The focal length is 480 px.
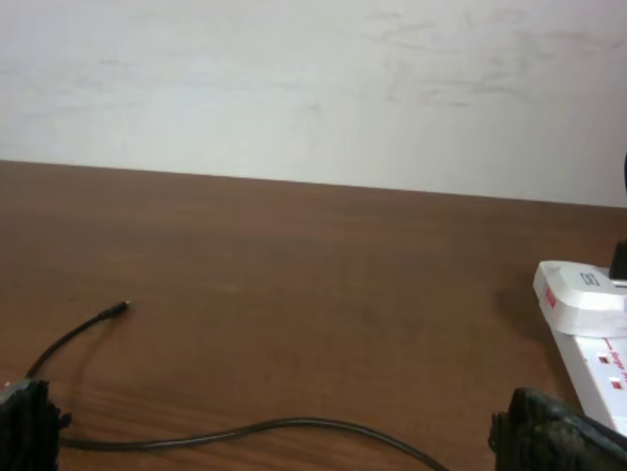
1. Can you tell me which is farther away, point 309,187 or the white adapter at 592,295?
point 309,187
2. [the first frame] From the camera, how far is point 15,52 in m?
0.594
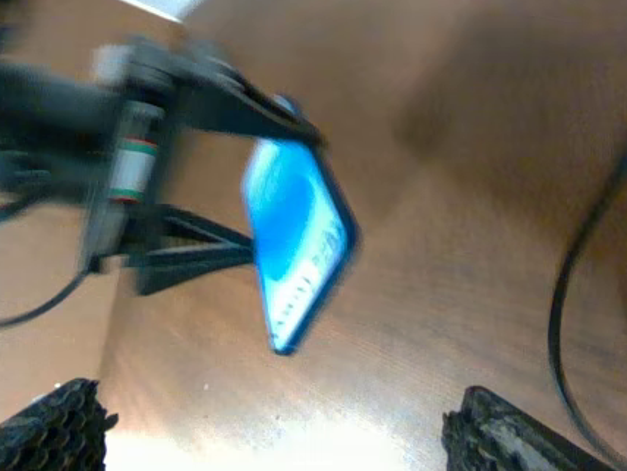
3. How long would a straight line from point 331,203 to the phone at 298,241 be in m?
0.029
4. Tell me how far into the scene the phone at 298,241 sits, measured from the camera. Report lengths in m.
0.223
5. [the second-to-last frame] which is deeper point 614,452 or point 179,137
point 179,137
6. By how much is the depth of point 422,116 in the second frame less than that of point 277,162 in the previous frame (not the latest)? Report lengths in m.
0.301
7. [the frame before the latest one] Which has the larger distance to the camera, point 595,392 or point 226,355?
point 226,355
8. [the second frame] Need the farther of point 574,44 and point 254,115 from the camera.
point 574,44
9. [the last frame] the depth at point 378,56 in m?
0.370
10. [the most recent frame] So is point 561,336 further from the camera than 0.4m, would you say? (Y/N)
N
